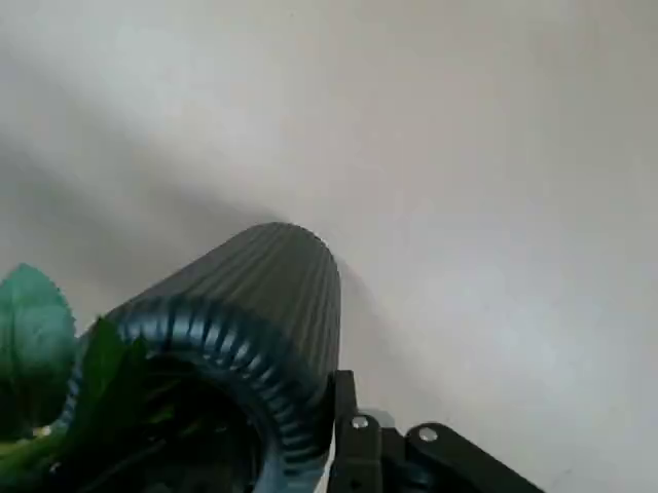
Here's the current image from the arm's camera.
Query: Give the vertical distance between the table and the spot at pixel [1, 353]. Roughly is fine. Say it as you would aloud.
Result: twenty-five centimetres
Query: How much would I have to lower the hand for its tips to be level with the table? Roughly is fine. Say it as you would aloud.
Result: nineteen centimetres
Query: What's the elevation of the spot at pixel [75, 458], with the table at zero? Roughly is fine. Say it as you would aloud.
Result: twenty-six centimetres
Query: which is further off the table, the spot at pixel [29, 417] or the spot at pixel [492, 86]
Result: the spot at pixel [29, 417]
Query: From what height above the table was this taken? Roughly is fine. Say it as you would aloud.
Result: thirty-five centimetres
